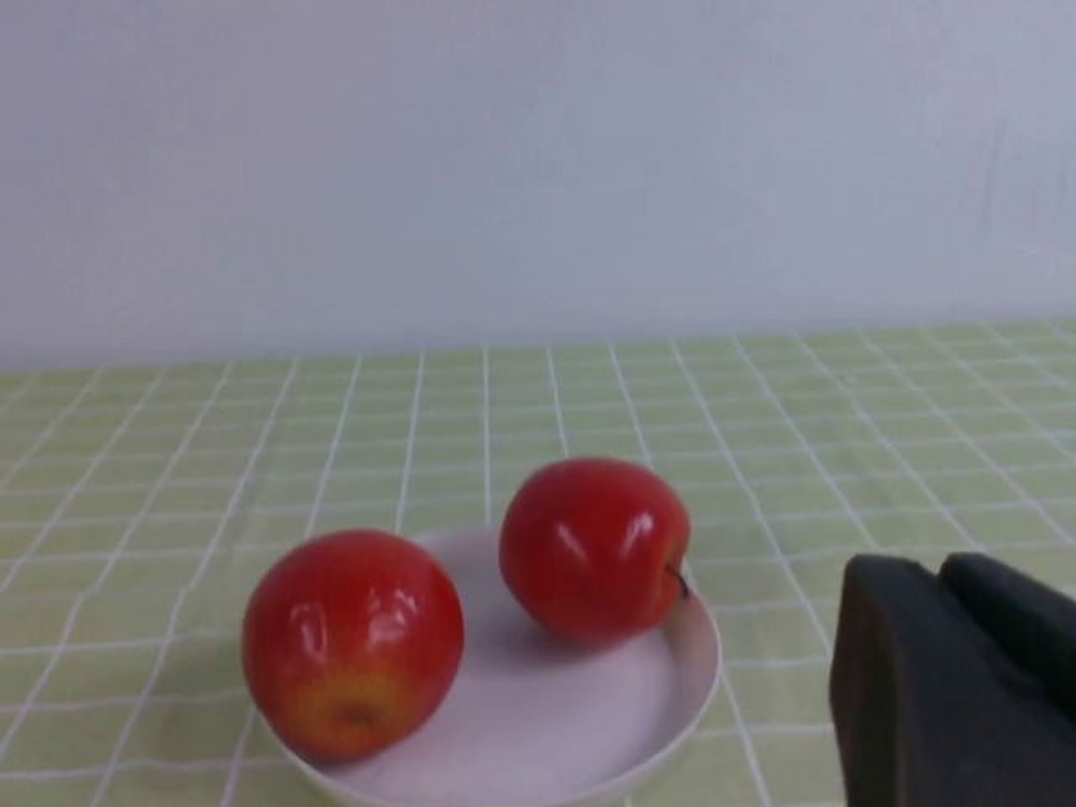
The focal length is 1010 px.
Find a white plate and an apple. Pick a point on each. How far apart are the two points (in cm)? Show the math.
White plate: pixel (543, 723), depth ~ 40.0 cm
Apple: pixel (353, 621), depth ~ 34.9 cm
Gap across the image ~ 8.3 cm
Depth gap = 40.0 - 34.9 = 5.1 cm
Distance = sqrt(gap across the image**2 + depth gap**2) = sqrt(8.3**2 + 5.1**2) = 9.7 cm
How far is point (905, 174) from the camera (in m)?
0.737
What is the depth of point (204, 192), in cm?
71.1
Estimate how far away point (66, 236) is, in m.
0.721
